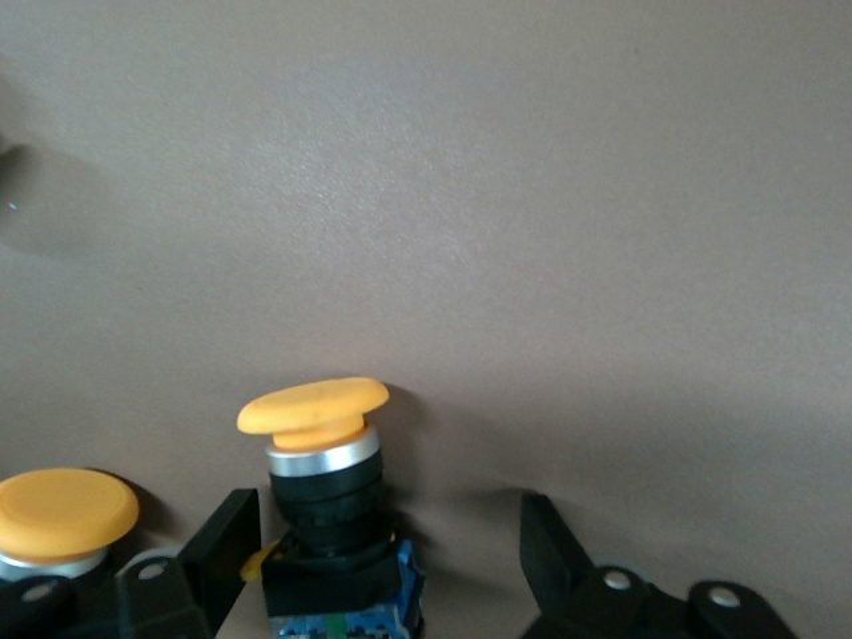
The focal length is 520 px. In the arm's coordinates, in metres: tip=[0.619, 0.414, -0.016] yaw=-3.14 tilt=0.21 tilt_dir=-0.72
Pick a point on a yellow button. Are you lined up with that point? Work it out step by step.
Yellow button: at (60, 513)
Going straight down, the gripper lands at: (395, 509)
Error right in the image ≈ -0.084 m
Error up in the image ≈ 0.008 m
Image right, in the arm's axes = (cos(yaw), sin(yaw)) = (cos(-3.14), sin(-3.14)) = (-1.000, -0.002)
Image up, in the arm's axes = (-sin(yaw), cos(yaw)) = (0.002, -1.000)
Move = error right × image right + error up × image up = -0.084 × (-1.000, -0.002) + 0.008 × (0.002, -1.000) = (0.084, -0.008) m
New position = tip + move = (0.619, 0.414) + (0.084, -0.008) = (0.703, 0.406) m
Length of the move = √(0.084² + (-0.008)²) = 0.084 m
Lined up (within 0.02 m)? 0.084 ≥ 0.02, so no
